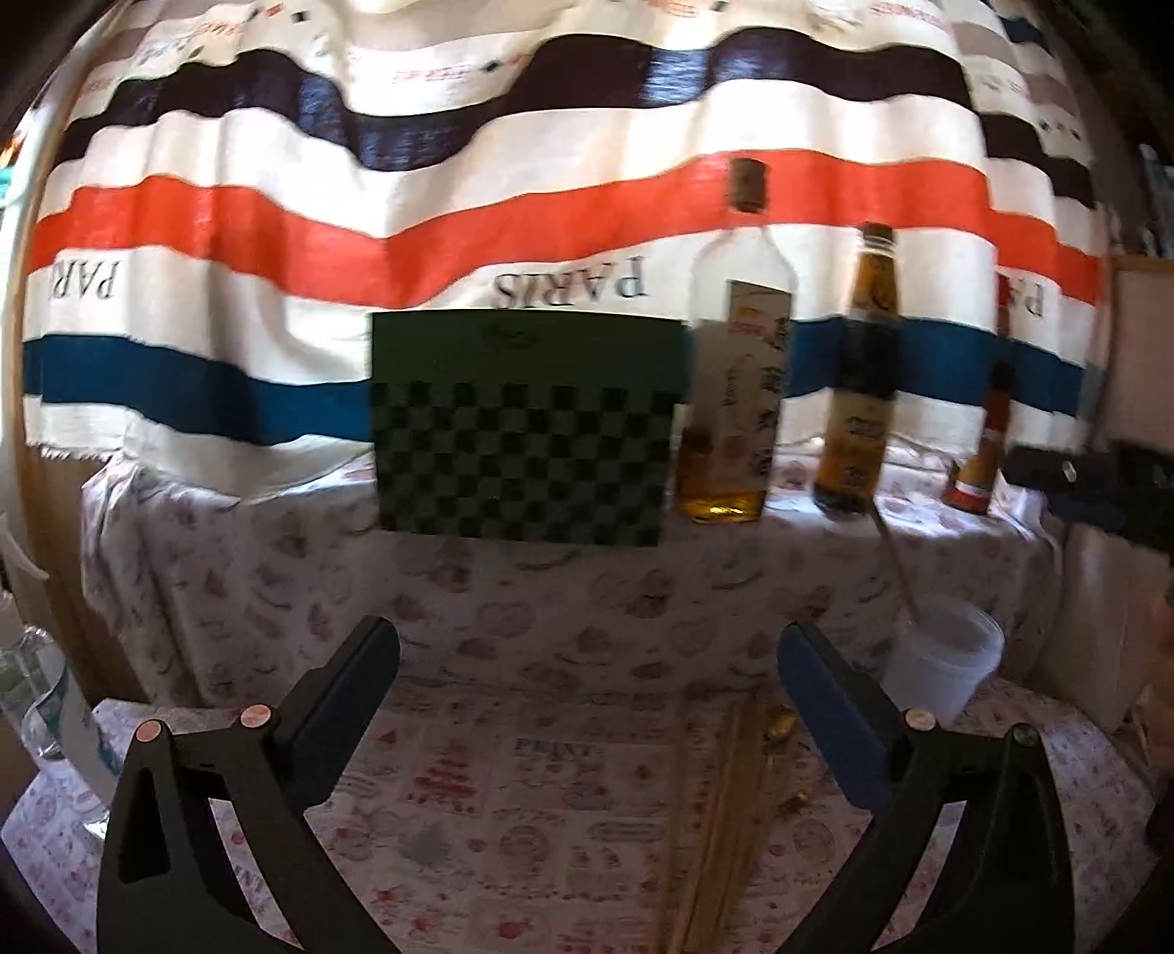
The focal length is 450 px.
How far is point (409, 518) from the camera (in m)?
0.261
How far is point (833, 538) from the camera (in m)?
0.297
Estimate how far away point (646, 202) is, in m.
0.297
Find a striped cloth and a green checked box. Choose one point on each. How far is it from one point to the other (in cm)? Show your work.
Striped cloth: at (294, 221), depth ≈ 24.2 cm
Green checked box: at (525, 426), depth ≈ 24.1 cm
Offset in the image plane ≈ 25.1 cm
Depth offset = 24.2 − 24.1 = 0.1 cm
Total distance = √(offset in the image plane² + depth offset²) = √(25.1² + 0.1²) = 25.1 cm
